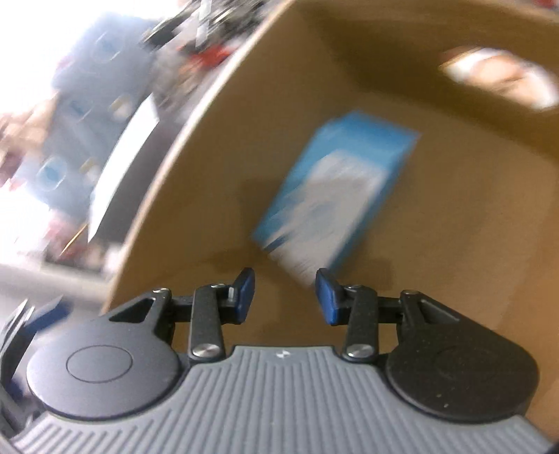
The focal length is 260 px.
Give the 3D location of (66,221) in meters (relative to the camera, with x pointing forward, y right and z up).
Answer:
(1.758, -1.925, -0.052)

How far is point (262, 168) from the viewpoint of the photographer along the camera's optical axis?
193mm

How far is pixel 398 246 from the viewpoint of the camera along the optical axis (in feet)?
0.630

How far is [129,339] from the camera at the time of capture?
0.179ft

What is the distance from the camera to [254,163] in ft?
0.611

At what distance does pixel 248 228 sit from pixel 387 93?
0.176 metres

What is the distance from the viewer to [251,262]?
220 millimetres

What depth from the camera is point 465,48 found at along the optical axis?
11.2 centimetres

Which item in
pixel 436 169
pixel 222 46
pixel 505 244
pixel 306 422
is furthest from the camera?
pixel 222 46

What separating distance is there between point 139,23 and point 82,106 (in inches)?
31.01

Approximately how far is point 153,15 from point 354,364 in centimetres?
241.5

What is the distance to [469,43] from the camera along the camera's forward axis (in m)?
0.106

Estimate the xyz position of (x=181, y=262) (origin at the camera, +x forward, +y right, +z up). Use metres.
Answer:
(0.176, -0.072, -0.034)

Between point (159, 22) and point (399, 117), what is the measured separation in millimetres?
2231

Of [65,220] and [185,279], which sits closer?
[185,279]

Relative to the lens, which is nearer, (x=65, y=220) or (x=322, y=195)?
(x=322, y=195)

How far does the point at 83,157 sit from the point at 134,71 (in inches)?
31.73

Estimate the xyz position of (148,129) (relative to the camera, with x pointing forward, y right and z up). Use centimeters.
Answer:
(78.4, -46.1, 29.6)

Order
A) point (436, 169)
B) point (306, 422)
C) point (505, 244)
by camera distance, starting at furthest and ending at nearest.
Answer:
point (436, 169) → point (505, 244) → point (306, 422)

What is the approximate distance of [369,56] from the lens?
0.177 m

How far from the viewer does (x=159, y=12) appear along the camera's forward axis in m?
1.491

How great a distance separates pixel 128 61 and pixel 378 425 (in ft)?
7.556
